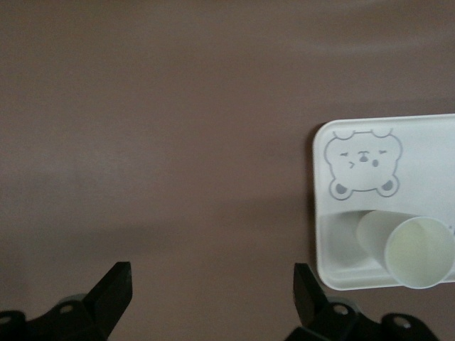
Could you estimate how far the white cup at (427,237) is from the fingertips of the gripper?
26.1 cm.

Move the end effector until it points at the cream bear tray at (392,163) — how far in each direction, sideways and vertical?
22.3 cm to the right, then 5.8 cm up.

distance from camera to the cream bear tray?
35.8 cm.

